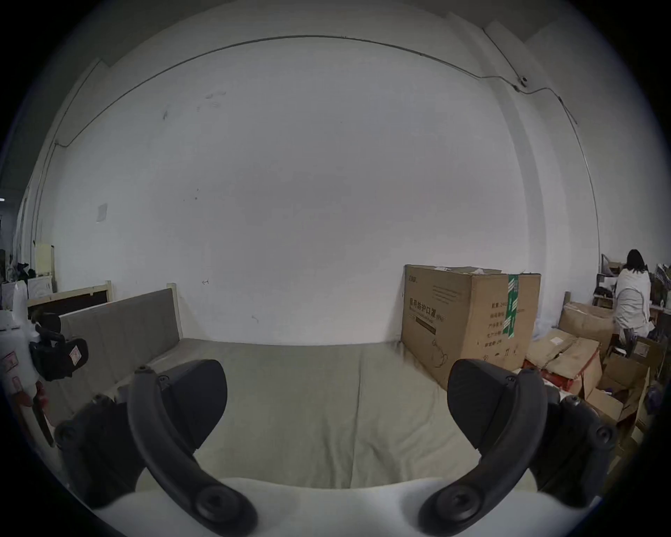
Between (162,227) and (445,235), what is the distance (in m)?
1.956

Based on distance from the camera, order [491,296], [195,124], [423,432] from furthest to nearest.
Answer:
[195,124], [491,296], [423,432]

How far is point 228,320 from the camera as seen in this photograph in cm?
111.8

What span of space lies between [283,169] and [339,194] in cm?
37.8

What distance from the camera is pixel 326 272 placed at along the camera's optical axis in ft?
3.792

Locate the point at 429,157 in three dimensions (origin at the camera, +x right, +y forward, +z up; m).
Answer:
(0.650, 1.136, 0.773)

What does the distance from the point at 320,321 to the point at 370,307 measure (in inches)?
12.49

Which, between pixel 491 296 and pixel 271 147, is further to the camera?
pixel 271 147

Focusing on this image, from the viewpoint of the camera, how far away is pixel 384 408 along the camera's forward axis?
1.938 ft

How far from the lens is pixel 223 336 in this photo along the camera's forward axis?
1.119 meters

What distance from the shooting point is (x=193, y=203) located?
41.14 inches

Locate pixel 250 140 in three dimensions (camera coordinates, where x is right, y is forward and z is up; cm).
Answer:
(-55.5, 105.0, 84.2)

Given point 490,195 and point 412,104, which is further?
point 490,195

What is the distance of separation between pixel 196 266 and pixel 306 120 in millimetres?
1190

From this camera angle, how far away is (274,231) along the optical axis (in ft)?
3.653

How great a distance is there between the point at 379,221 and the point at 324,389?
0.948 metres

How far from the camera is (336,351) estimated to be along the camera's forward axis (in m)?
1.081

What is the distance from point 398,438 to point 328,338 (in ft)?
2.568

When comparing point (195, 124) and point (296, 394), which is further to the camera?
point (195, 124)

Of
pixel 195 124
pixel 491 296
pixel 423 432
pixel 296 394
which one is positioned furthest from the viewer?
pixel 195 124

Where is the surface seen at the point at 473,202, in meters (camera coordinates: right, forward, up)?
(1.022, 1.187, 0.488)

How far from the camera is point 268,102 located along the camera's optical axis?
3.383ft

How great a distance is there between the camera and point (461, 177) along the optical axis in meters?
1.163
